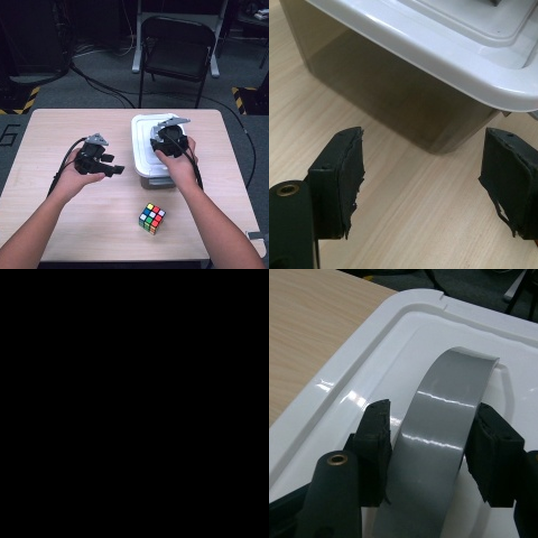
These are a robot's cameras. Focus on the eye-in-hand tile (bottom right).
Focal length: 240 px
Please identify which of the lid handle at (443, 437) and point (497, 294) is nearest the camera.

the lid handle at (443, 437)

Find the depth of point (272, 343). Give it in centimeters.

around 33.9 centimeters

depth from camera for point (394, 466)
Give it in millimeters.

around 90 millimeters

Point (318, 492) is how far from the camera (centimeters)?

around 5.7 centimeters

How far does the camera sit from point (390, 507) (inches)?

around 3.5 inches

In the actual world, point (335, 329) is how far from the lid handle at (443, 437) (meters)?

around 0.318 meters

